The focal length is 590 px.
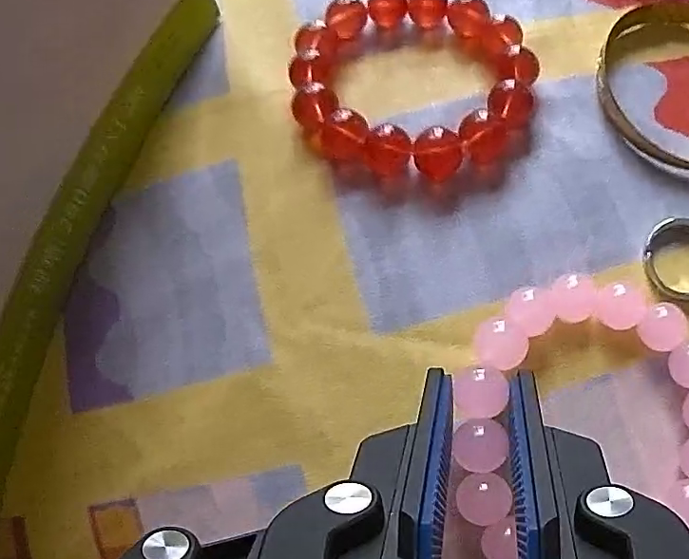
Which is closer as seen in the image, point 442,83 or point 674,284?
point 674,284

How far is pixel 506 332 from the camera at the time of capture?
13.1cm

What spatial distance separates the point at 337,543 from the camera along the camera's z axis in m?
0.075

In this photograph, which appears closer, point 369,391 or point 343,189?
point 369,391

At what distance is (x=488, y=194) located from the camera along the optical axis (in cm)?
15.2

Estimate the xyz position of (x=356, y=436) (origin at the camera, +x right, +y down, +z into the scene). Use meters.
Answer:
(0.002, 0.037, 0.135)

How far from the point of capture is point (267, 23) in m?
0.187

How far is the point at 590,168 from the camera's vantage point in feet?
0.491

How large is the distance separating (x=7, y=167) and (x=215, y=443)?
3.34 inches

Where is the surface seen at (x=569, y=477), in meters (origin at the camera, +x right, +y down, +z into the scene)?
(0.034, 0.032, 0.084)

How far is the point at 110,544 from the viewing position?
0.135m

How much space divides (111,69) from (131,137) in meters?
0.024

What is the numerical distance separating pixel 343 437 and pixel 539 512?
0.066 meters

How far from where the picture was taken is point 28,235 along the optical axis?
0.140 m

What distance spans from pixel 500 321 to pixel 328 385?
0.044 meters

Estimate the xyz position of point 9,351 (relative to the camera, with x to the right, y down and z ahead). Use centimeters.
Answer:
(-9.4, 2.0, 14.2)

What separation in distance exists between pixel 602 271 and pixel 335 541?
0.329ft

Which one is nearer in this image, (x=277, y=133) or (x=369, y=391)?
(x=369, y=391)

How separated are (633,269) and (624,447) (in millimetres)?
47

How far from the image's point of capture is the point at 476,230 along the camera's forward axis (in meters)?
0.149

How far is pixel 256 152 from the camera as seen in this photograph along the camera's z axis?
6.62 inches
